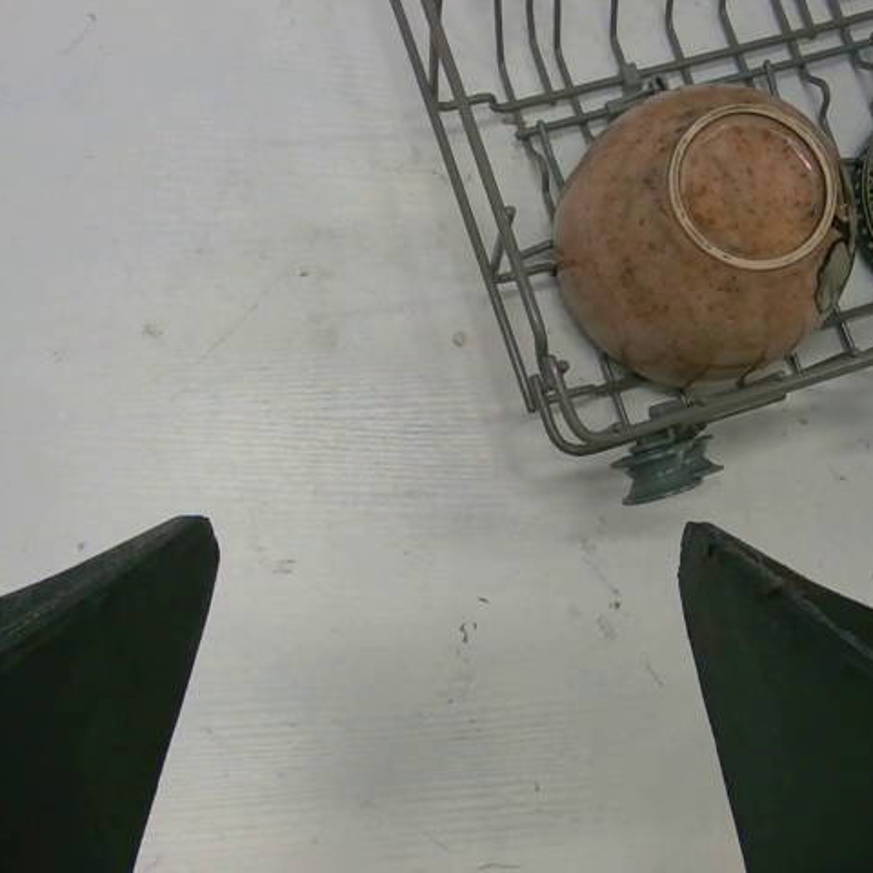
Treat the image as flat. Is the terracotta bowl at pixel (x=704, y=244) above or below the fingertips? above
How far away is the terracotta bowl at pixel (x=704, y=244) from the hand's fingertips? 190mm
